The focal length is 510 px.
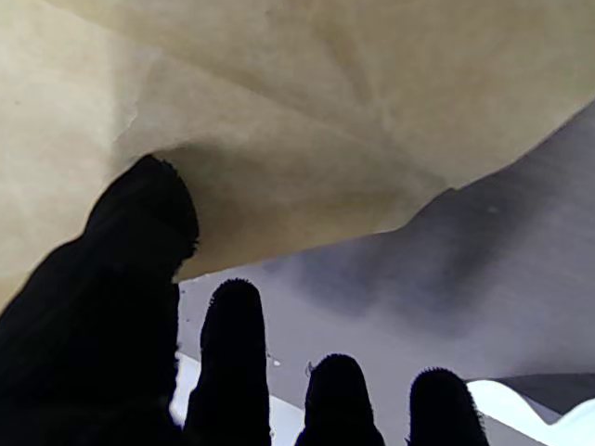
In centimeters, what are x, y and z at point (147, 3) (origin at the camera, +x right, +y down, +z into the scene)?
(-2.8, -4.0, 8.9)

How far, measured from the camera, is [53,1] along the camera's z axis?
0.09 meters

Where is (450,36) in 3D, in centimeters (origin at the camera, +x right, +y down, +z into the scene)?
(2.2, -2.8, 7.8)

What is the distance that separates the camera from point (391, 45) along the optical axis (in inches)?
3.24

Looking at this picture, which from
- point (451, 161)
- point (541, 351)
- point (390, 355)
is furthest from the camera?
point (390, 355)

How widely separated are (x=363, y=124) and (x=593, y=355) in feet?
0.34

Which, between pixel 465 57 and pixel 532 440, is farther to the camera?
pixel 532 440

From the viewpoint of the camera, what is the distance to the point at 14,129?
0.12m

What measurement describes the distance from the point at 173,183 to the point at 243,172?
1.6cm

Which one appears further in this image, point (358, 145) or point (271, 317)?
point (271, 317)

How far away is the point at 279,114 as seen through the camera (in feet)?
0.33

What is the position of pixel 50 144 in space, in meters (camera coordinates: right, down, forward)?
(-0.062, -0.020, 0.119)

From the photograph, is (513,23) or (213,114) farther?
(213,114)

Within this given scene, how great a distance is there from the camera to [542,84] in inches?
3.19

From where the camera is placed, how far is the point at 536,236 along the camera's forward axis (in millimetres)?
116

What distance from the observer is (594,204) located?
0.10m

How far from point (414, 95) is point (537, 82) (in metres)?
0.02

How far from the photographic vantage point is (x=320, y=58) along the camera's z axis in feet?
0.29

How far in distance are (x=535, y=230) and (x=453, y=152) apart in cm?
3.1

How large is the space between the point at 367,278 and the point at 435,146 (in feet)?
0.24

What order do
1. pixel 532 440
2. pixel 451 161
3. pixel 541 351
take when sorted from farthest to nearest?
pixel 532 440 → pixel 541 351 → pixel 451 161

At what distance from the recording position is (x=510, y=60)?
0.08 meters
